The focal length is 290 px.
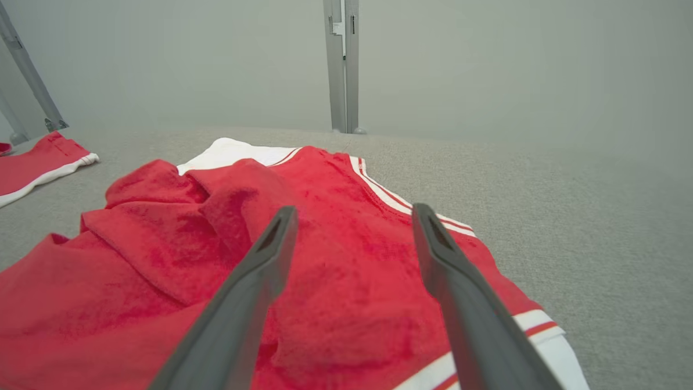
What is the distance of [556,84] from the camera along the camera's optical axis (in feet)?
2.036

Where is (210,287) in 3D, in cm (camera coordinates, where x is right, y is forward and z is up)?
(-9.4, 19.6, -6.4)

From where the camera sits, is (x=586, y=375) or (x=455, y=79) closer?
(x=586, y=375)

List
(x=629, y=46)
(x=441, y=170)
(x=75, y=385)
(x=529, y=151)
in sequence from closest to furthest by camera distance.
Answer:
1. (x=75, y=385)
2. (x=441, y=170)
3. (x=529, y=151)
4. (x=629, y=46)

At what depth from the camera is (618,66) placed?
575 mm

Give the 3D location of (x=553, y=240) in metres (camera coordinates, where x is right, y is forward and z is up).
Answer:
(0.176, 0.244, -0.039)

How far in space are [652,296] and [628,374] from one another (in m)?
0.076

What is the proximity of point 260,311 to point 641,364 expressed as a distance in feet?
0.751

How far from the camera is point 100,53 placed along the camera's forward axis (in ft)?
2.542

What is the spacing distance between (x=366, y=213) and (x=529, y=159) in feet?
0.820

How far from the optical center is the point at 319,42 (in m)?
0.663

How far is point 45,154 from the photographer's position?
0.399 metres

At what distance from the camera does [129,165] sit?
0.360 metres

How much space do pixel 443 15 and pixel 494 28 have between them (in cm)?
11.0

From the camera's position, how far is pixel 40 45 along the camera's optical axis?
789 millimetres

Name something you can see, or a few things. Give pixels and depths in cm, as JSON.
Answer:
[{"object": "red garment", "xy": [24, 162], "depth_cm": 38.4}]

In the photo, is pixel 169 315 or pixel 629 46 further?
pixel 629 46

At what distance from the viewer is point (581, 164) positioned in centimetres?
36.0
